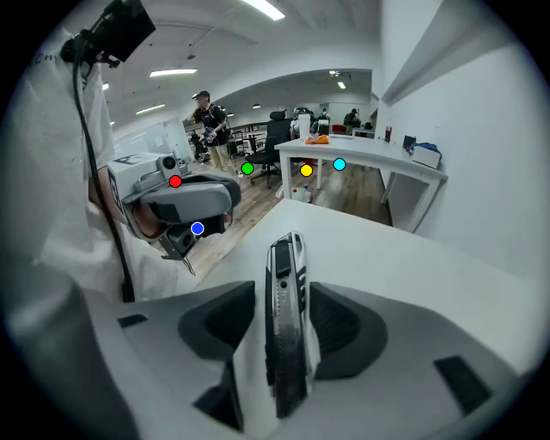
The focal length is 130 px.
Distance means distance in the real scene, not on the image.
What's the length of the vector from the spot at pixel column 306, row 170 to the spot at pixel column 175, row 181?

About 266.5cm

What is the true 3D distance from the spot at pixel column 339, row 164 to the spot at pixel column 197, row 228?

About 325.0cm

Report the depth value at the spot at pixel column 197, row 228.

About 15.2cm

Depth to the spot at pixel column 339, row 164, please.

About 272.1cm

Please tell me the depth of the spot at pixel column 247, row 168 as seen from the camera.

About 292.0cm

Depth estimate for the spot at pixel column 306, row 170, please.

About 251.7cm

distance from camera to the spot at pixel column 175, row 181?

About 11.7cm

